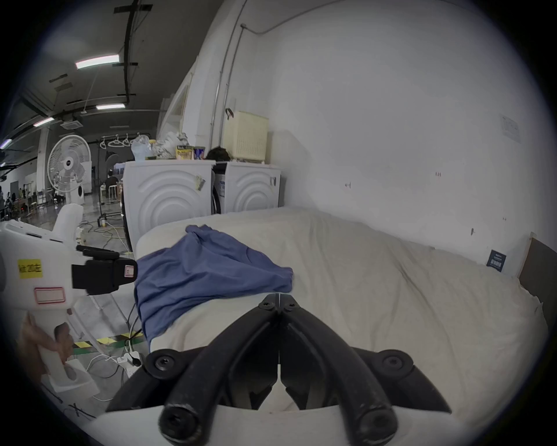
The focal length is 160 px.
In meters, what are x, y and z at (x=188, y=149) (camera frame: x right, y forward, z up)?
(-0.589, 0.907, 0.482)

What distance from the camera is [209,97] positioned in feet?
4.825

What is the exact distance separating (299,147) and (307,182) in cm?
34.6

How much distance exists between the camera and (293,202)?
5.104 ft

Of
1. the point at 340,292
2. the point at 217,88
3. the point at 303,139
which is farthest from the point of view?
the point at 217,88

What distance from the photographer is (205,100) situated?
1458 mm

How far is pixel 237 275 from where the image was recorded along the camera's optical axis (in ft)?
1.197

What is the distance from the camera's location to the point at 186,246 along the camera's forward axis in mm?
477

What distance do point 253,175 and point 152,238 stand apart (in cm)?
84.9

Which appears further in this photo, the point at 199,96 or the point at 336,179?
the point at 199,96

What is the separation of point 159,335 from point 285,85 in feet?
6.767

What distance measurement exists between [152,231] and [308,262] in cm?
72.4

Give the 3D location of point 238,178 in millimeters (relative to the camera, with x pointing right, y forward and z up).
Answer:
(-286, 1129, 317)

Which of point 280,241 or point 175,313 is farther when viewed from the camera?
point 280,241

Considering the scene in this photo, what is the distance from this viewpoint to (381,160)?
94.0 centimetres

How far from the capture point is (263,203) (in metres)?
1.380

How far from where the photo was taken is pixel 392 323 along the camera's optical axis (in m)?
0.262

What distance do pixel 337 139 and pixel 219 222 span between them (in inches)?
41.53

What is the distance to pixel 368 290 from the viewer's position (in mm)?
378

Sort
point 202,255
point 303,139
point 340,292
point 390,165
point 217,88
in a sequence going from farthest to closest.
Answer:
point 217,88, point 303,139, point 390,165, point 202,255, point 340,292

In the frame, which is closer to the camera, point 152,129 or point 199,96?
point 199,96

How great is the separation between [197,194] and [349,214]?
1.076 meters

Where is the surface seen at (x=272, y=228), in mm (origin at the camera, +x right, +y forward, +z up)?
(-27, 801, -24)
